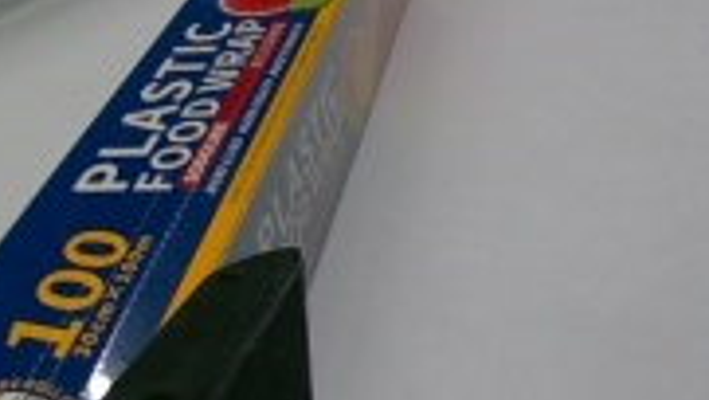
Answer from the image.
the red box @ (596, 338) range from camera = no red box visible
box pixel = (170, 147)
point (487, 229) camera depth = 0.278 m
